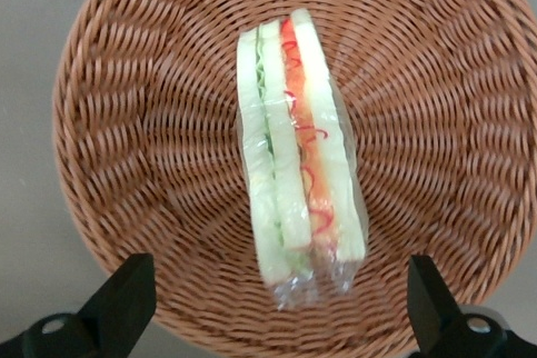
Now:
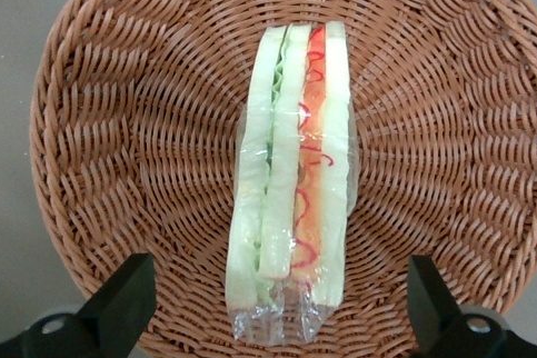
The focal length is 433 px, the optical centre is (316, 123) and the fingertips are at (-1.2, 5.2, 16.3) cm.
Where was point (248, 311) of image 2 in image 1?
[285, 283]
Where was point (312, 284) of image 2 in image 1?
[335, 245]
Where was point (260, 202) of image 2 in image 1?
[271, 186]
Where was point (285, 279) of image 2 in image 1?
[308, 246]
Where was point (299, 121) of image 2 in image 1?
[288, 107]
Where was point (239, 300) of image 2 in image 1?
[274, 275]
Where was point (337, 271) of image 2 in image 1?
[354, 228]
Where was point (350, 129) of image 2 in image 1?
[336, 101]
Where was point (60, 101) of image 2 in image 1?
[77, 113]
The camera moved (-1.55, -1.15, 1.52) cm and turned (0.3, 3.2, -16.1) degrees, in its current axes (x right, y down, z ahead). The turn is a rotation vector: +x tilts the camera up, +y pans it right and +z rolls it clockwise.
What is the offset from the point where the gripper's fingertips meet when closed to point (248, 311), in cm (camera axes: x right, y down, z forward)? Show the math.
In image 1: (285, 283)
Lens distortion: small
With the camera's turn undone = (285, 283) rotated by (-0.3, -3.2, 16.1) degrees = (217, 268)
Parallax in y = 268 - 311 = -43 px
Pixels from centre = 268 - 123 = 145 px
Depth = (focal length * move down - pixels from centre * move ahead) / parallax = (433 * (-1.15) - 145 * 1.52) / (-43) = (-497.95 - 220.4) / (-43) = -718.35 / (-43) = 16.7 cm
Right of the camera = (x - centre x) * depth / focal length = (248 - 316) * 16.7 / 433 = -2.6 cm
Down from the camera = (y - centre y) * depth / focal length = (311 - 123) * 16.7 / 433 = 7.3 cm
Offset = (right, down, depth) - fingertips = (-2.6, 7.3, 16.7) - (-1.2, 5.2, 16.3) = (-1.4, 2.1, 0.4) cm
Would the fingertips close on that exact spot? no
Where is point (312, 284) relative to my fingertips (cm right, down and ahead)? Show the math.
In image 1: (335, 245)
Lens distortion: small
With the camera's turn undone = (335, 245) rotated by (-0.3, -3.2, 16.1) degrees = (276, 245)
Parallax in y = 245 - 284 = -39 px
Pixels from centre = 245 - 123 = 122 px
Depth = (focal length * move down - pixels from centre * move ahead) / parallax = (433 * (-1.15) - 122 * 1.52) / (-39) = (-497.95 - 185.44) / (-39) = -683.39 / (-39) = 17.5 cm
Right of the camera = (x - centre x) * depth / focal length = (312 - 316) * 17.5 / 433 = -0.2 cm
Down from the camera = (y - centre y) * depth / focal length = (284 - 123) * 17.5 / 433 = 6.5 cm
Offset = (right, down, depth) - fingertips = (-0.2, 6.5, 17.5) - (-1.2, 5.2, 16.3) = (1.0, 1.3, 1.2) cm
Would the fingertips close on that exact spot? maybe
